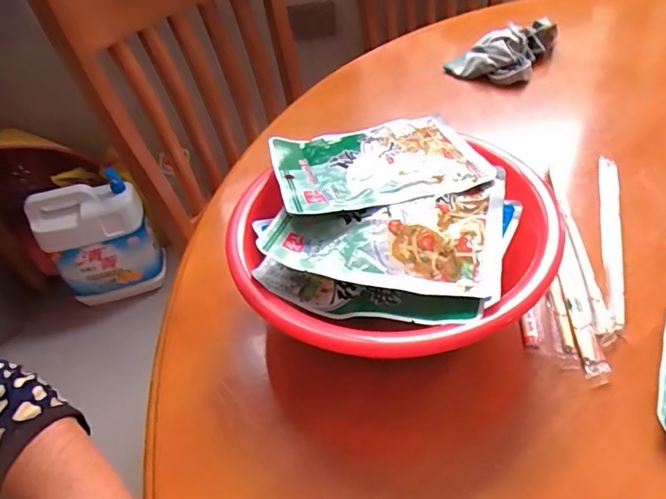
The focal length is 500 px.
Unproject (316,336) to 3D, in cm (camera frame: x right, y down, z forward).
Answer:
(-1.0, 5.1, 29.1)

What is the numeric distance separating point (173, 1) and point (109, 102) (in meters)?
0.196

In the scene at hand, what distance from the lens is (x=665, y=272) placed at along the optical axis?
393 mm

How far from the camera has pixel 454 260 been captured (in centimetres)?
31.1

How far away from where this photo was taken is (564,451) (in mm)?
297

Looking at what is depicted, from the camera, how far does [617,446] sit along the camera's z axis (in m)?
0.296

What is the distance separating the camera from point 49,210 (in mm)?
1258

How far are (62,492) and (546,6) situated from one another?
904 millimetres

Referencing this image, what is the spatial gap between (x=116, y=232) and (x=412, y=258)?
3.680 feet

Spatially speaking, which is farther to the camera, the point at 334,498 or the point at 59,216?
the point at 59,216

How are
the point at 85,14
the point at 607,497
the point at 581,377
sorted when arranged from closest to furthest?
1. the point at 607,497
2. the point at 581,377
3. the point at 85,14

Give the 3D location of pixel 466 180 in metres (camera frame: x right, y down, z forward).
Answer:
(0.097, -0.050, 0.360)

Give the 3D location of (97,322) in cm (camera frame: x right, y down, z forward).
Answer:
(-68.2, 21.1, 144.5)

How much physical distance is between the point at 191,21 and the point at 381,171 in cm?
64.3

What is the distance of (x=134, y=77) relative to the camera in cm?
77.5

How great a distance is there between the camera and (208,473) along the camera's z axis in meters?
0.324

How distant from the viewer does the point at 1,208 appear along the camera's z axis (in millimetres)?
1311

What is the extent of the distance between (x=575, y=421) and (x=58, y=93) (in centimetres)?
126.3

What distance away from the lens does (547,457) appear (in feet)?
0.969

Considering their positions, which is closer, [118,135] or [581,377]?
[581,377]

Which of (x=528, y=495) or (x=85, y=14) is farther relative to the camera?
(x=85, y=14)

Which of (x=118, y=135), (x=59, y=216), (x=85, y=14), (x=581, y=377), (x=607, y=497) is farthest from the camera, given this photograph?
(x=59, y=216)

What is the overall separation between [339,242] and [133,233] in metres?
1.091
